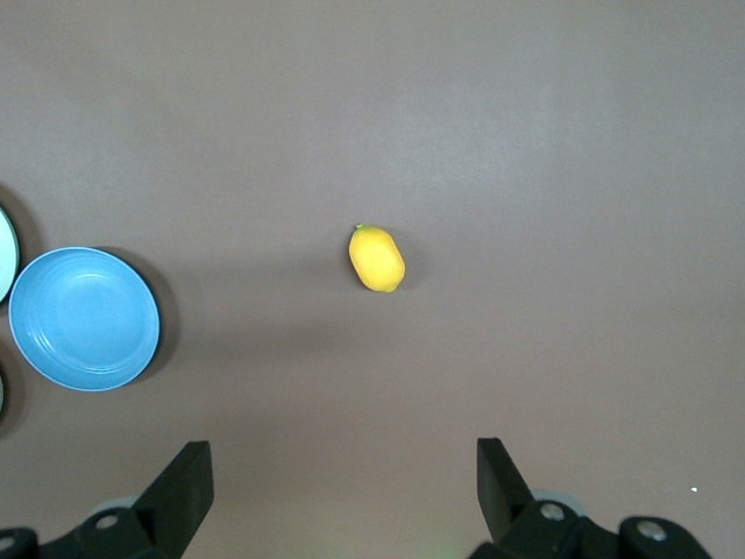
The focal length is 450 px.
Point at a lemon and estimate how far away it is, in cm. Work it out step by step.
Location: (376, 260)
Edge pixels: (359, 224), (392, 291)
Apparent size = sqrt((392 - 359)**2 + (291 - 224)**2) = 75 px
Physical size ~ 9.4 cm
Depth = focal length * physical size / apparent size = 450 * 9.4 / 75 = 56.4 cm
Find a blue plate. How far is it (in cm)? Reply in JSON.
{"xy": [84, 317], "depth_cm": 60.5}
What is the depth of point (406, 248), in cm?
59.7
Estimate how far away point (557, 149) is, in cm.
57.2
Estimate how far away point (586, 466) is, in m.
0.651
